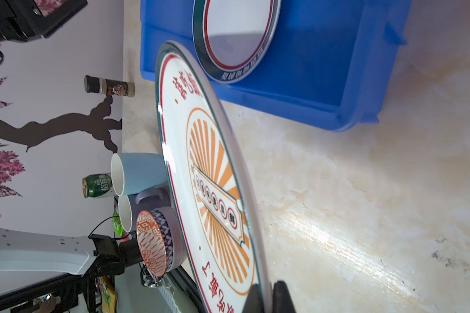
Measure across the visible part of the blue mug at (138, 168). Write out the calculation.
Real size ≈ 7.3 cm
Endpoints: (136, 153), (141, 190)
Size in the image = √((141 − 136)² + (190 − 153)²) = 37 px
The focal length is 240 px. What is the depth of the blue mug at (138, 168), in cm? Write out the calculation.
Distance from the camera = focal length × real size ÷ size in the image = 240 × 7.3 ÷ 37 = 47.4 cm
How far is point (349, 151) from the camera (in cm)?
25.5
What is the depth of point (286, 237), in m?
0.323
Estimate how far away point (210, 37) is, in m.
0.377
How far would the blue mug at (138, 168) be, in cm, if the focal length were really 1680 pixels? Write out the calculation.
Distance from the camera = focal length × real size ÷ size in the image = 1680 × 7.3 ÷ 37 = 331.5 cm
